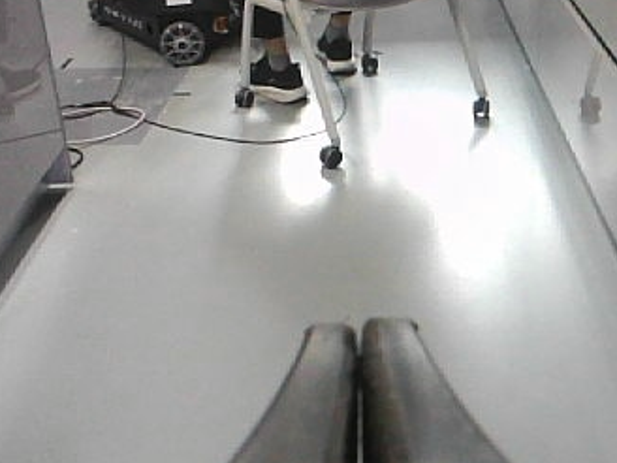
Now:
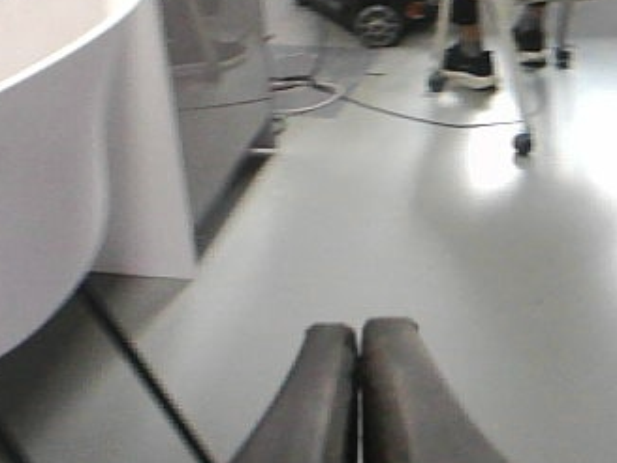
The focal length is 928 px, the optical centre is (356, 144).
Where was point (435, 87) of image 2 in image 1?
[242, 103]
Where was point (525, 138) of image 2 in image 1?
[333, 149]
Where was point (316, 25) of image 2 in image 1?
[119, 45]
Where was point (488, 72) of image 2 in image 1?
[297, 84]
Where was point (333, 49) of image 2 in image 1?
[138, 70]
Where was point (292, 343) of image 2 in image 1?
[90, 393]
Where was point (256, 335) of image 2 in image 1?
[50, 390]
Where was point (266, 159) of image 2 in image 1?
[62, 194]
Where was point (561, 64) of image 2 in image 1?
[369, 72]
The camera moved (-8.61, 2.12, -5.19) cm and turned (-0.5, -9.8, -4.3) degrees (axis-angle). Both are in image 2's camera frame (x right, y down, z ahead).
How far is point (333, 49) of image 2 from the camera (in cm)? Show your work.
In image 1: (138, 70)
Lens distortion: small
Without the rotation = (138, 70) rotated by (0.5, 9.8, 4.3) degrees = (307, 54)
Disparity in x = 307 - 333 = -26 px
Pixels from centre = 307 - 356 = -49 px
Depth = (focal length · move right - pixels from centre · move ahead) / disparity = (928 · (-8.61) - (-49) · (-5.19)) / (-26) = (-7990.08 - 254.31) / (-26) = -8244.39 / (-26) = 317.1 cm
